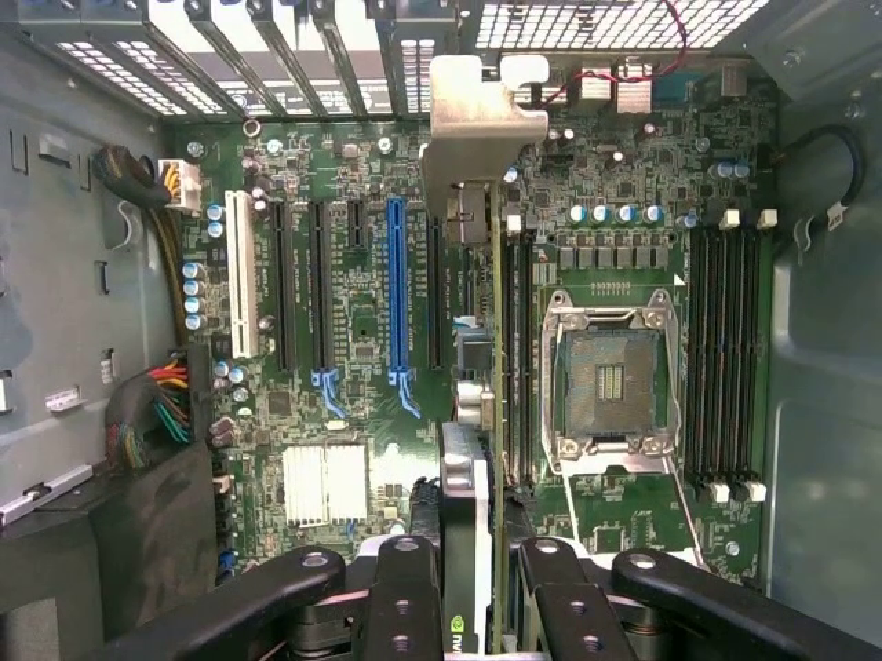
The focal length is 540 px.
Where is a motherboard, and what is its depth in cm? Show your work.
Pixel: (341, 309)
Edge pixels: (215, 369), (768, 329)
Apparent size = √((768 - 215)² + (369 - 329)²) = 554 px
Real size ≈ 30.4 cm
Depth = focal length · real size / apparent size = 540 · 30.4 / 554 = 29.6 cm
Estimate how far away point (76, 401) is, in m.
0.213
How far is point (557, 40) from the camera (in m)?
0.240
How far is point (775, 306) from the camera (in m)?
0.299
